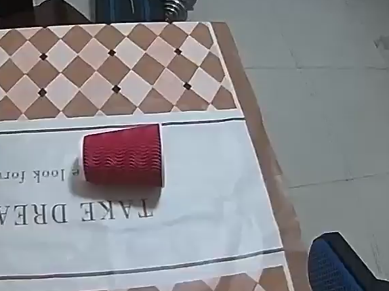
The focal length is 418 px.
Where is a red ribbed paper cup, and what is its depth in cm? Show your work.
Location: (123, 156)
Opposite edges: (80, 159), (161, 155)
Span in the image = √((161 − 80)² + (159 − 155)²) = 81 px
Actual span ≈ 10.3 cm
Depth = focal length × actual span ÷ span in the image = 418 × 10.3 ÷ 81 = 53.2 cm
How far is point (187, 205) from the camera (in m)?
0.56
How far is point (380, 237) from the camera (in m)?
1.29
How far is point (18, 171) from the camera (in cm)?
56.9
